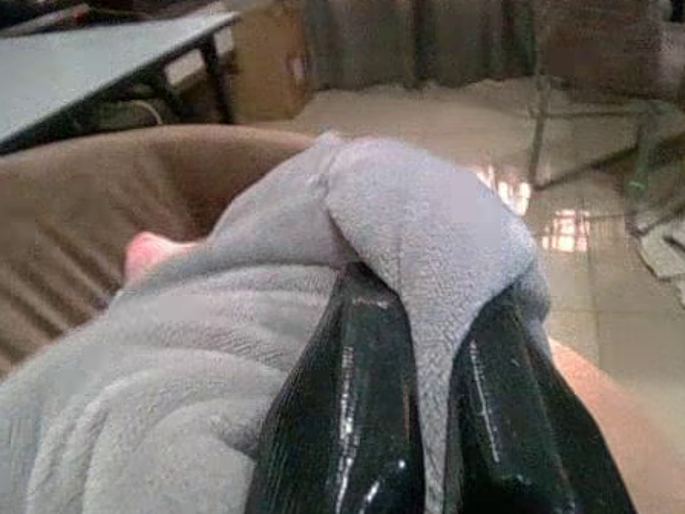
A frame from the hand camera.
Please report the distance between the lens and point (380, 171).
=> 10.3 cm
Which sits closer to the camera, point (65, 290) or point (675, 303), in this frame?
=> point (65, 290)
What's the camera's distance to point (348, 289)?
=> 7.7 cm
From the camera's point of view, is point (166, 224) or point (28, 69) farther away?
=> point (28, 69)
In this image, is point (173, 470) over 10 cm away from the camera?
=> no
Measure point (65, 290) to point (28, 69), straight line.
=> 54.0 cm
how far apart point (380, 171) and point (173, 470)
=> 5.6 cm
